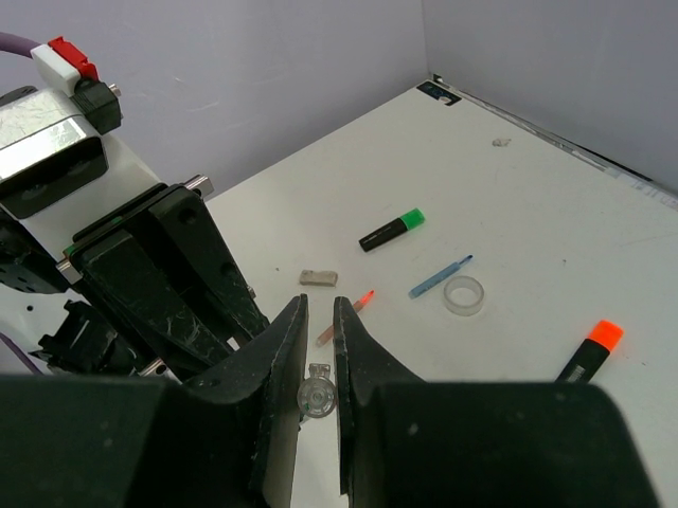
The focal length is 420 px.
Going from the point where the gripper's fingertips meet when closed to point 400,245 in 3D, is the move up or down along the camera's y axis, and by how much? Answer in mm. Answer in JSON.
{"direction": "up", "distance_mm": 39}

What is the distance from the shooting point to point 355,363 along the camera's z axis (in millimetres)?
87

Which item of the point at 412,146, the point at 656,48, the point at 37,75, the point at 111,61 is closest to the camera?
the point at 656,48

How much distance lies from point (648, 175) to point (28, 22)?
2.976 ft

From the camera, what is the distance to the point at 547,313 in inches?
19.91

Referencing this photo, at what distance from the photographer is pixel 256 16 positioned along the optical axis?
68.9 centimetres

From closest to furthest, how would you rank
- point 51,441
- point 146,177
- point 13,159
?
point 51,441 < point 13,159 < point 146,177

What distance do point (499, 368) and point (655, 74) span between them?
43.2cm

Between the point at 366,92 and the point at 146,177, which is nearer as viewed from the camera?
the point at 146,177

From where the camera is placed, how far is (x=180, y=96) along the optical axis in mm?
708

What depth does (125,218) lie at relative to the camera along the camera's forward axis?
0.19 metres

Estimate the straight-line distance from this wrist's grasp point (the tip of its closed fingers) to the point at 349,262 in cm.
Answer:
47.9

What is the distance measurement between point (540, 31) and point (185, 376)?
70.8cm

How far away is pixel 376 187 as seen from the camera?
715 millimetres

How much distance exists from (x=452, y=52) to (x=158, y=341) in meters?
0.83

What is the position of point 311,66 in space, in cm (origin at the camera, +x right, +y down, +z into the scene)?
(-5.2, -37.0, 78.7)

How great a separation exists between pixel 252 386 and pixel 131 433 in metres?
0.04

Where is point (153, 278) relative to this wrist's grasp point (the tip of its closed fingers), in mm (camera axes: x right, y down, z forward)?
(-77, -8, 35)

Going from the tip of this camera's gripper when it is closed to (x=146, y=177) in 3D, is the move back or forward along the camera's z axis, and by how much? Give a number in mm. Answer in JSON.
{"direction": "forward", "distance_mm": 50}

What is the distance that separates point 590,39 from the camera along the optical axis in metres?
0.58

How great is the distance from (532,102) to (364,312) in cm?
49.2

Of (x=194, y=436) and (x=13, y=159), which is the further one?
(x=13, y=159)

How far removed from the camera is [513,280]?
544 mm

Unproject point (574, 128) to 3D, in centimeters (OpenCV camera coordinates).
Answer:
(39.1, -21.9, 68.4)

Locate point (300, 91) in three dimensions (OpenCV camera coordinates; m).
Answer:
(-0.076, -0.330, 0.808)

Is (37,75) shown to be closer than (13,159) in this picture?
No

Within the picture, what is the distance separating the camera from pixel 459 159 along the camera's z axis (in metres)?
0.71
